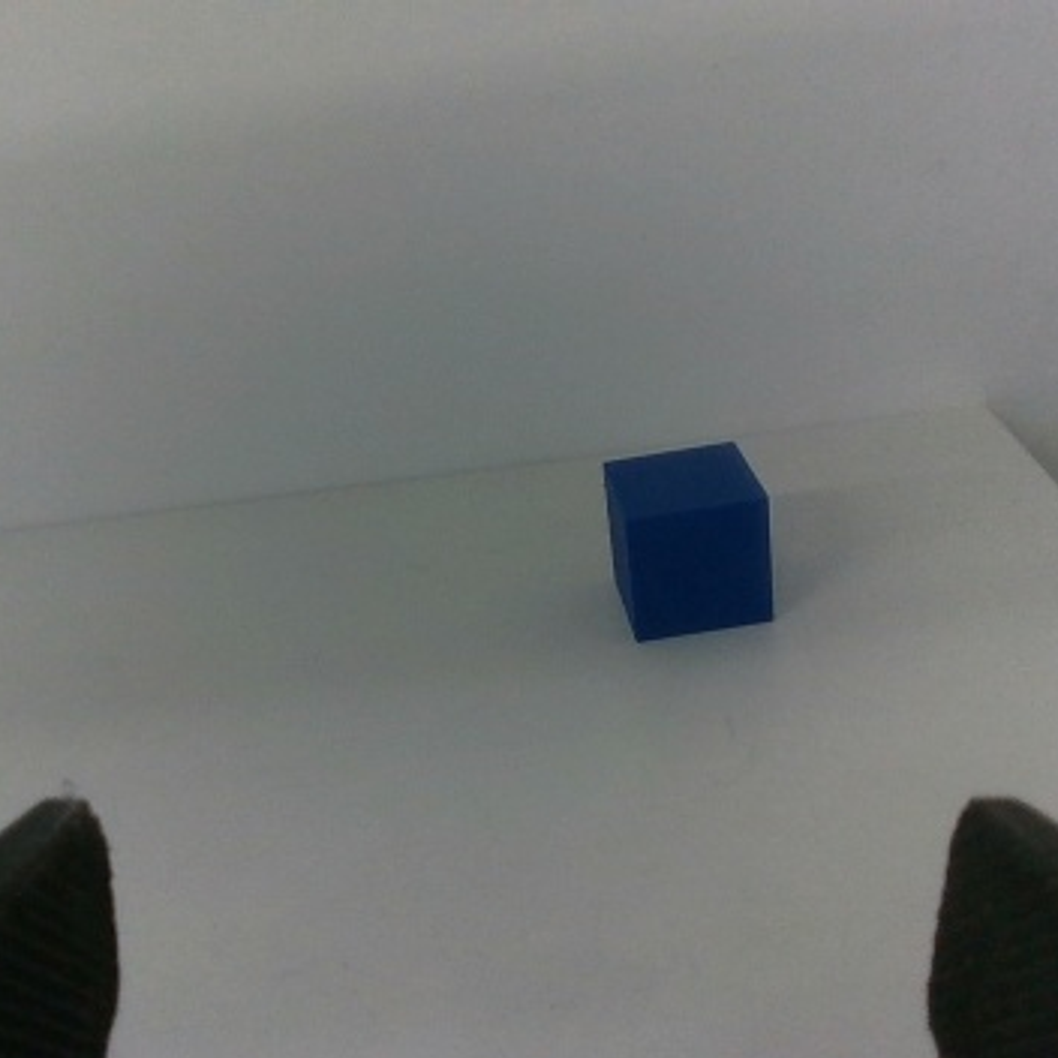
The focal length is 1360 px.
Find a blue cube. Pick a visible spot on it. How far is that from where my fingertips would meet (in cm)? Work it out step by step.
Where the fingertips would meet: pixel (530, 900), depth ≈ 11.9 cm
Blue cube: pixel (692, 542), depth ≈ 47.1 cm
Forward = object depth - fingertip depth = 47.1 - 11.9 = 35.2 cm
Right of the fingertips ≈ 7.6 cm
Down from the fingertips ≈ -3.0 cm
Total distance = √(forward² + right² + down²) = √(35.2² + 7.6² + (-3.0)²) = 36.1 cm
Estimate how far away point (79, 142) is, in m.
0.590
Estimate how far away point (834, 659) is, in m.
0.474
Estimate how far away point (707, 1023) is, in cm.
34.1
